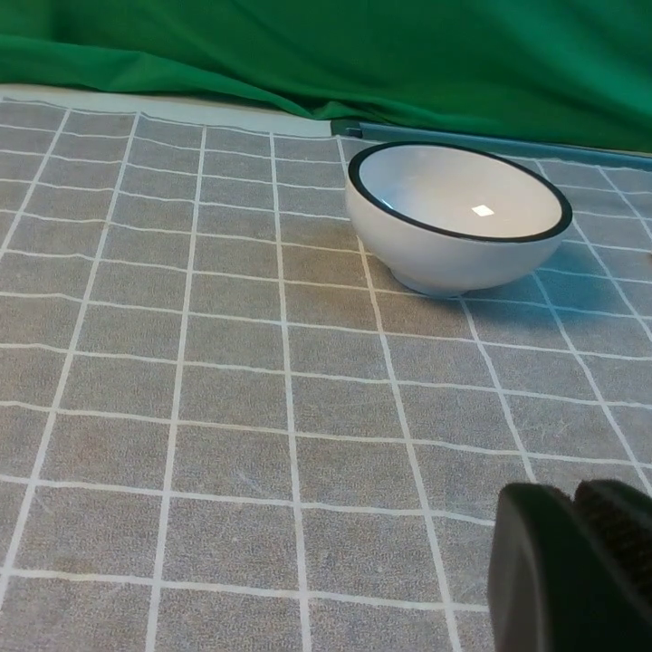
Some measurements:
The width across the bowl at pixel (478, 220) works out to 103 millimetres.
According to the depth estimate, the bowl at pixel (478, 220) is 453 millimetres from the camera.
